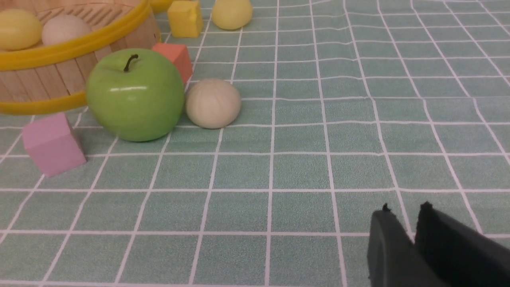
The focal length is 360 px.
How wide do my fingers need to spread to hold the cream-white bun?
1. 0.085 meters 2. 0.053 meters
2

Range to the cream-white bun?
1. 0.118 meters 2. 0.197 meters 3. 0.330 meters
3

